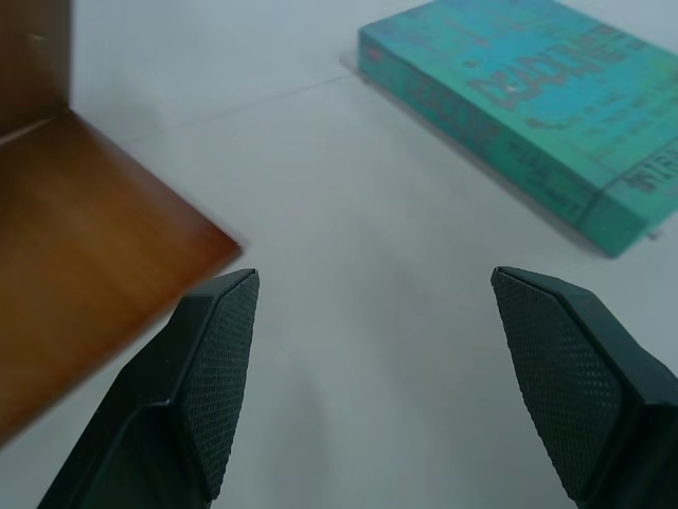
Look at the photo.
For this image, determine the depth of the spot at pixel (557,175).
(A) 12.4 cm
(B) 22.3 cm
(B) 22.3 cm
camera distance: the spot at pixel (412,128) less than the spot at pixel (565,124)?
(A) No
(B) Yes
(A) No
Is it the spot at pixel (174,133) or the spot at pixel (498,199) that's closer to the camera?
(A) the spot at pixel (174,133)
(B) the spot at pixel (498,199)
(B) the spot at pixel (498,199)
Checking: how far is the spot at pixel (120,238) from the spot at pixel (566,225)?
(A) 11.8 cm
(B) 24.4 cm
(B) 24.4 cm
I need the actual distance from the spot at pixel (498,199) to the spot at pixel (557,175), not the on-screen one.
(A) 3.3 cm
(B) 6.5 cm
(A) 3.3 cm
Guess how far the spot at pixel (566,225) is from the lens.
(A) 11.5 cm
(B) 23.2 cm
(B) 23.2 cm
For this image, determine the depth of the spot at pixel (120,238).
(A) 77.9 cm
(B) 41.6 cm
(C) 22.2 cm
(C) 22.2 cm
